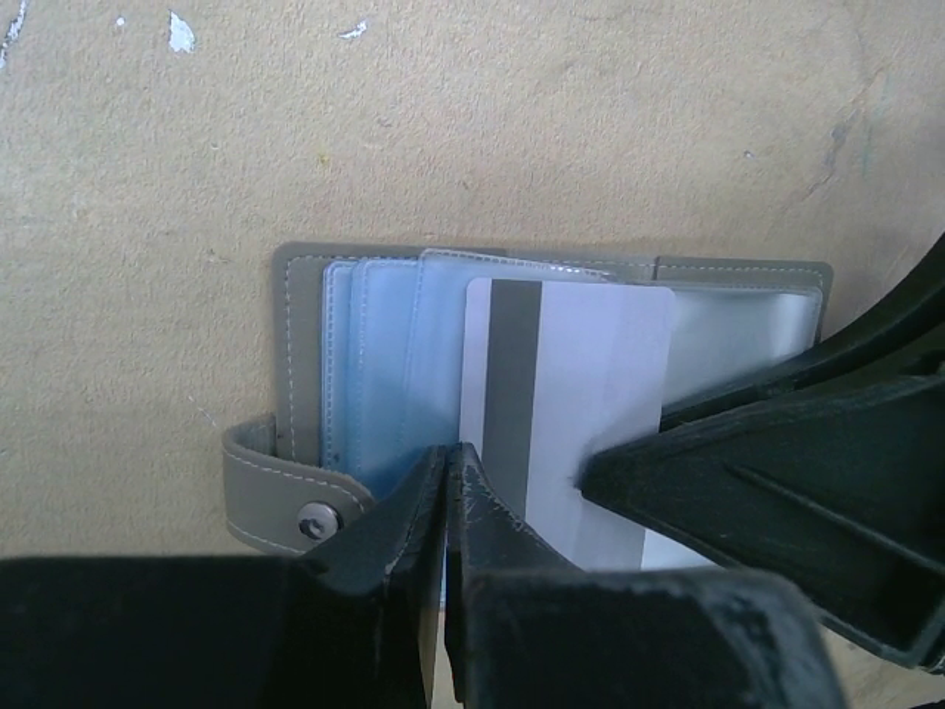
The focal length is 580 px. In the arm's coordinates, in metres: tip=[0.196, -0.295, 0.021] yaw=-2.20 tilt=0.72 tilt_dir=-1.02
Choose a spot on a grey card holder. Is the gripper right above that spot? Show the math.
Grey card holder: pixel (287, 502)
Going straight down, the gripper lands at: (437, 443)
Gap right in the picture ≈ -0.040 m
Gap up in the picture ≈ -0.003 m
Picture right, in the arm's axes = (cos(yaw), sin(yaw)) = (cos(-2.20), sin(-2.20)) = (-0.589, -0.808)
Picture up, in the arm's axes = (-sin(yaw), cos(yaw)) = (0.808, -0.589)
Move = gap right · picture right + gap up · picture up = -0.040 · (-0.589, -0.808) + (-0.003) · (0.808, -0.589) = (0.021, 0.034) m
Target = tip + move = (0.196, -0.295) + (0.021, 0.034) = (0.217, -0.261) m
Length of the move = √(0.021² + 0.034²) = 0.040 m
Lined up (within 0.02 m)? 0.040 ≥ 0.02, so no
